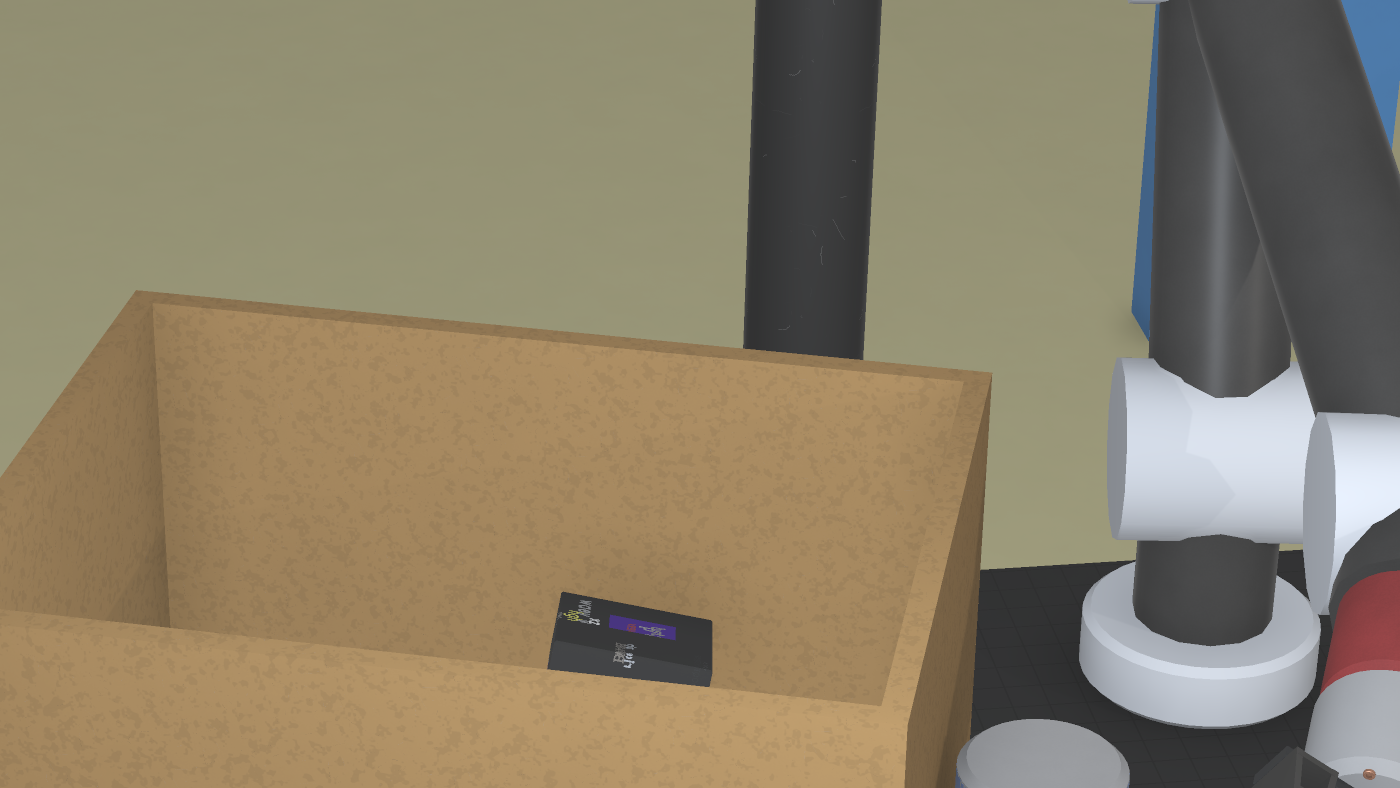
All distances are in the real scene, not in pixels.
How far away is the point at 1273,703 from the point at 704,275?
1934 millimetres

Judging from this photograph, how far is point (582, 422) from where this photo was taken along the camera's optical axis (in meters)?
1.706

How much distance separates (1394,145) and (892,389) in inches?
97.23

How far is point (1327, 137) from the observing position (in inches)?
66.41

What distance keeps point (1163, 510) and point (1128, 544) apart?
4.851 ft

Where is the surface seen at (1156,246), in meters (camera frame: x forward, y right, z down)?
(1.795, 0.221, -0.071)

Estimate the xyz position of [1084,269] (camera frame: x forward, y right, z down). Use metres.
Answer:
(3.740, 0.387, -0.125)

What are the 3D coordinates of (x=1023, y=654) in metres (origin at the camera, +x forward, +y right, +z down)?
(1.877, 0.163, 0.132)

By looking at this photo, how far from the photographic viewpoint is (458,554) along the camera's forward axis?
5.740 feet

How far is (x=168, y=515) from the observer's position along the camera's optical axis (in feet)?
5.802

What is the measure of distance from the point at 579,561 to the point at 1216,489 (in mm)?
305

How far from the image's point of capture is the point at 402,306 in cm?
363.7

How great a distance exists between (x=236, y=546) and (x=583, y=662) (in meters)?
0.215

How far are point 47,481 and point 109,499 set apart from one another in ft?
0.297

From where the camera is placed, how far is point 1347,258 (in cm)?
165.8

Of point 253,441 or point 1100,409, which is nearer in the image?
point 253,441

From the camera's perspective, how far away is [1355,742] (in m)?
1.482

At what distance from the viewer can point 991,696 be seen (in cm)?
184.1

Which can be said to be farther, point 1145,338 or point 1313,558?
point 1145,338

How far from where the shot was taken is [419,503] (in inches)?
68.53

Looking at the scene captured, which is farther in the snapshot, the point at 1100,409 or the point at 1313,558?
the point at 1100,409
